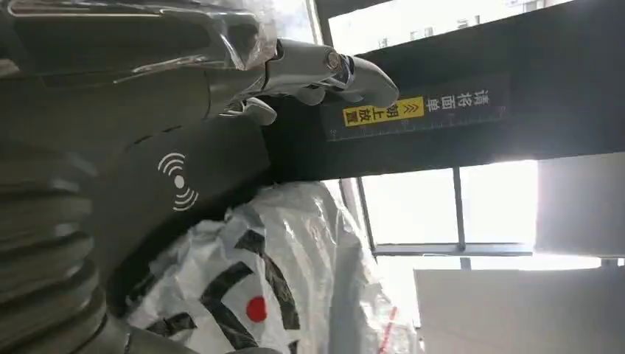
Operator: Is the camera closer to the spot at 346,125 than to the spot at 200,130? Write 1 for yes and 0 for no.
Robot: 0
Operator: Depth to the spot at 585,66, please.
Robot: About 242 millimeters.
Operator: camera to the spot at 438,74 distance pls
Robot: About 269 millimeters.
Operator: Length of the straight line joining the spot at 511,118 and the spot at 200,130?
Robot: About 253 millimeters.
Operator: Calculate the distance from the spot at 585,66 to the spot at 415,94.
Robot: About 125 millimeters.
